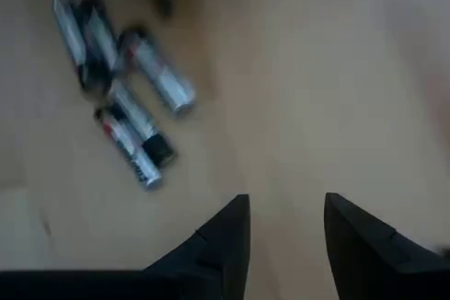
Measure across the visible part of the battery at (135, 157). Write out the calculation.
True size ≈ 4.2 cm
Edge pixels: (101, 108), (155, 185)
Size in the image = √((155 - 101)² + (185 - 108)²) = 94 px
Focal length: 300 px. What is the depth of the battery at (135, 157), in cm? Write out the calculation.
Distance = focal length × true size / size in the image = 300 × 4.2 / 94 = 13.4 cm
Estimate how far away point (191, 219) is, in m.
0.13
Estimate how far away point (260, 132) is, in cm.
14.7
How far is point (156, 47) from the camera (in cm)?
14.3
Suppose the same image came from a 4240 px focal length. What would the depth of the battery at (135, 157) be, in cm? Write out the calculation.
Distance = focal length × true size / size in the image = 4240 × 4.2 / 94 = 189.4 cm
